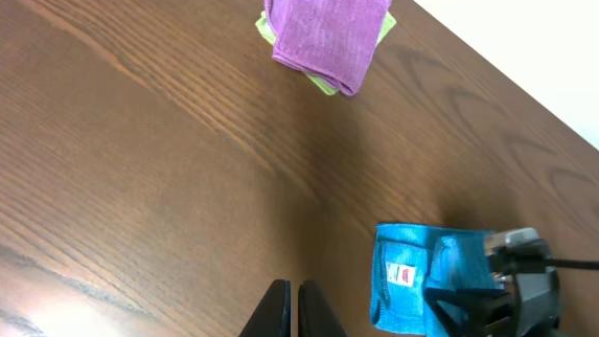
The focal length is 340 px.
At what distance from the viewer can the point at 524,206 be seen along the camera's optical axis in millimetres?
484

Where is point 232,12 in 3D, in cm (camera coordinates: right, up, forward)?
(-8.2, 19.0, 41.5)

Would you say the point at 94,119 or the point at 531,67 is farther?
the point at 531,67

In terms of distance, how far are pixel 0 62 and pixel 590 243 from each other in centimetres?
77.4

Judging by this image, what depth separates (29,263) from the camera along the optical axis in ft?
0.932

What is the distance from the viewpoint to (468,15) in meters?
0.523

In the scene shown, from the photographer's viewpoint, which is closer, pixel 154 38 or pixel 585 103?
pixel 154 38

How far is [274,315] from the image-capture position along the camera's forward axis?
0.229ft

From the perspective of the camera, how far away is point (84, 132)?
325 mm

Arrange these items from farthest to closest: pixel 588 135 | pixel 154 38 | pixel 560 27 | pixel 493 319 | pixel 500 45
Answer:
pixel 588 135
pixel 500 45
pixel 560 27
pixel 154 38
pixel 493 319

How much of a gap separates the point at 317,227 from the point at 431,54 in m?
0.315

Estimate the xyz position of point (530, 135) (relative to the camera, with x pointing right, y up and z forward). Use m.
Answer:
(0.355, 0.051, 0.527)

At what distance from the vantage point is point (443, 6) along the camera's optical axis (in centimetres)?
53.1

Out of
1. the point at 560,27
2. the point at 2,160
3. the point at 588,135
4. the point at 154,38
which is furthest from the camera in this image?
the point at 588,135

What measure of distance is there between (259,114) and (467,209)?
298mm

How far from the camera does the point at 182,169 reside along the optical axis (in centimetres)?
34.7

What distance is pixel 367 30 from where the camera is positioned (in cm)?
39.6

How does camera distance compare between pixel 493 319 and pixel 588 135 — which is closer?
pixel 493 319

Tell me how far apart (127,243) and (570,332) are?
564mm

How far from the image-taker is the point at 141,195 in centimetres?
32.7

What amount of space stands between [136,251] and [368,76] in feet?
1.136

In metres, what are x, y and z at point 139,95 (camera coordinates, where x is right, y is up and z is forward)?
(-0.168, 0.076, 0.352)

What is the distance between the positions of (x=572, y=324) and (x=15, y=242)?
65.7 cm
